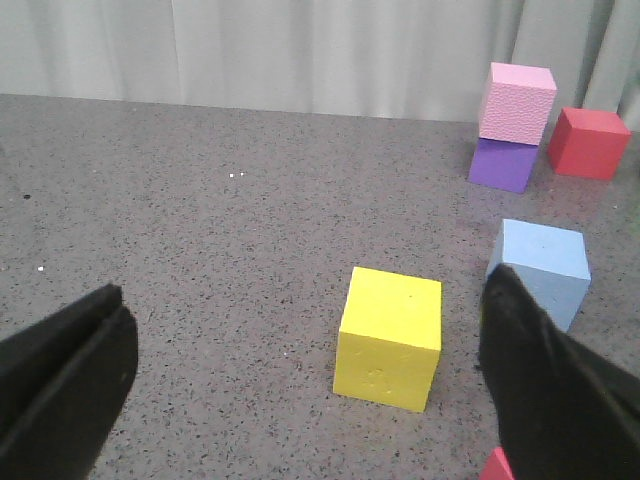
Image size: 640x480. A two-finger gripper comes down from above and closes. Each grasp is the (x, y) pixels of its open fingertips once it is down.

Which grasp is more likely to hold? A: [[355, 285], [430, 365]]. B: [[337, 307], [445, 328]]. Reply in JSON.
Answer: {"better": "B", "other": "finger_hits_object"}

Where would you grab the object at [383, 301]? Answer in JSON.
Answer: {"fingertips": [[328, 325], [450, 349]]}

